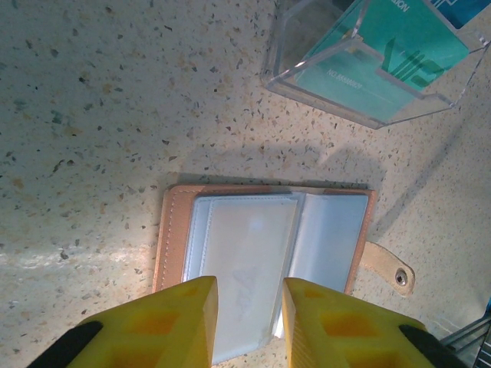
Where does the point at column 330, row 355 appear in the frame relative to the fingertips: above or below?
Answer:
Below.
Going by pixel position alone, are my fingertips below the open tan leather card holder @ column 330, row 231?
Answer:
Yes.
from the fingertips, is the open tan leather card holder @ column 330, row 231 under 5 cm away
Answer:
No.
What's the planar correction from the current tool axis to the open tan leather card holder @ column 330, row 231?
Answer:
Right: 5.1 cm, down: 4.0 cm.
